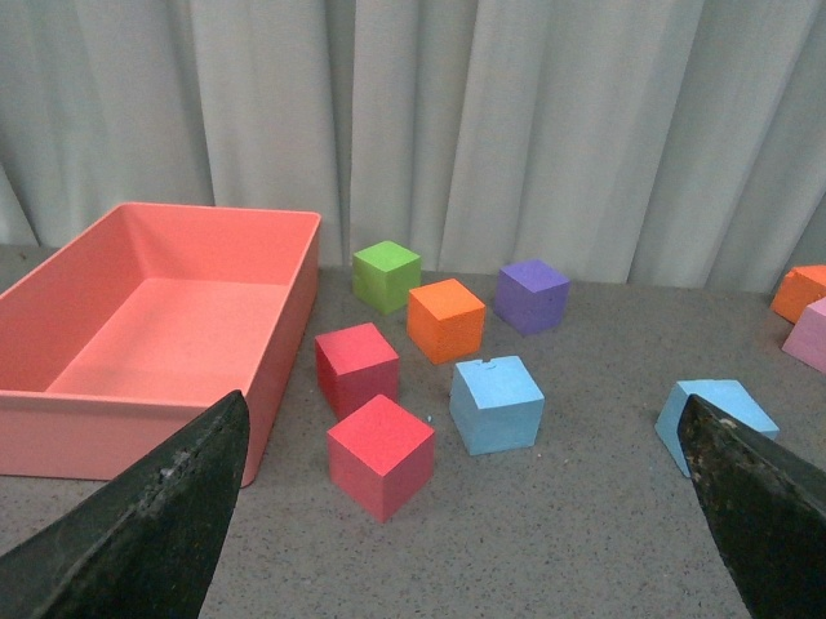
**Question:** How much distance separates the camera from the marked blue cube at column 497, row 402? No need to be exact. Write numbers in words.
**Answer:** Forty-two centimetres.

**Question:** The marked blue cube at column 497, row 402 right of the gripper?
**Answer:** Yes.

